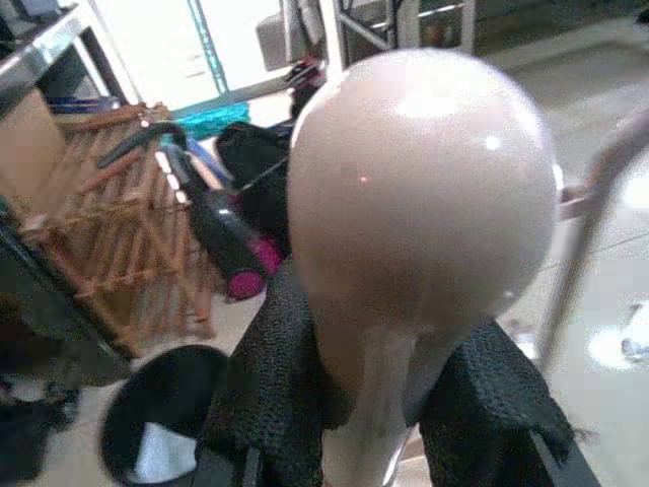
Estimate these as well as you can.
1. From this vantage point, how far off is the point at (x=175, y=235)? Give it in inches.
37.9 in.
2. Estimate depth: the broom handle near (x=421, y=194). Give it in inches.
2.0 in.
3. what depth is the point at (x=253, y=260) at
Give it in inches.
41.4 in.
4. From where this photo was taken, how far away is the point at (x=338, y=401)? Give it in inches.
2.6 in.
5. Measure how far the point at (x=263, y=250) and the broom handle near (x=421, y=194) are from each other. Give it in inches.
40.3 in.
6. What distance separates the point at (x=263, y=250) from the camera? Give it in inches.
41.6 in.
7. How far does the point at (x=175, y=226) lie from the point of view of this shot? Give it in inches.
38.9 in.
8. How far away from the viewer does the point at (x=17, y=41) sit? Give it in inches.
38.2 in.
